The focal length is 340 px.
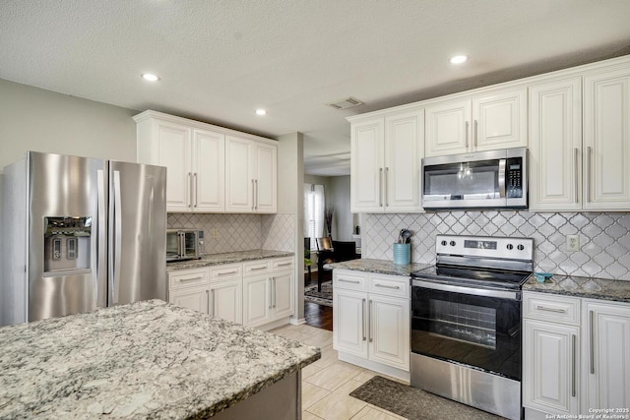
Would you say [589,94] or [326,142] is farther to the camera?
[326,142]

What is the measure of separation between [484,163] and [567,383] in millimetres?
1531

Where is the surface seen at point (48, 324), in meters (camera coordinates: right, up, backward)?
(-1.13, -0.49, -1.47)

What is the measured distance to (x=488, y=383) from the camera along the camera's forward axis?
235 centimetres

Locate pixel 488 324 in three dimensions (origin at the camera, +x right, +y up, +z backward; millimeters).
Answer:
(1188, -781, -2354)

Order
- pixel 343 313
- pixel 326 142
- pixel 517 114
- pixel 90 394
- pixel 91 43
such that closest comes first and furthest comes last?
pixel 90 394 < pixel 91 43 < pixel 517 114 < pixel 343 313 < pixel 326 142

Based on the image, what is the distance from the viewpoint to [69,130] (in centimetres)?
301

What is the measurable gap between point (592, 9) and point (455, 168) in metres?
1.25

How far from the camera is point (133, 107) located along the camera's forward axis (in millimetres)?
3357

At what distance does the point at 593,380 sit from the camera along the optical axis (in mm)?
2027

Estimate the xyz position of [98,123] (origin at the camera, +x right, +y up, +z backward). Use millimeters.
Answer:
(-2005, 804, -3195)

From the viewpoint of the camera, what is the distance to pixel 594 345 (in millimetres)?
2021

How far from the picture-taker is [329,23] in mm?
1949

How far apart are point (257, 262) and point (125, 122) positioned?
77.1 inches

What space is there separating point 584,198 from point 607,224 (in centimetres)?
38

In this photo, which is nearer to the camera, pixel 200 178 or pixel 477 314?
pixel 477 314

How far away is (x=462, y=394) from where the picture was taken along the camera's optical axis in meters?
2.47

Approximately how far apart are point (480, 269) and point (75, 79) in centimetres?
358

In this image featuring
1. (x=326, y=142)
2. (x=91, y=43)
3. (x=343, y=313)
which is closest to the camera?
(x=91, y=43)

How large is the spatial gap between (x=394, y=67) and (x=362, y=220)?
167cm

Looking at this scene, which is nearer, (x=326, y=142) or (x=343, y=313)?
(x=343, y=313)

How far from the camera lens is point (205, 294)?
3.37m

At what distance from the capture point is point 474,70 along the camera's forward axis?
8.44 ft
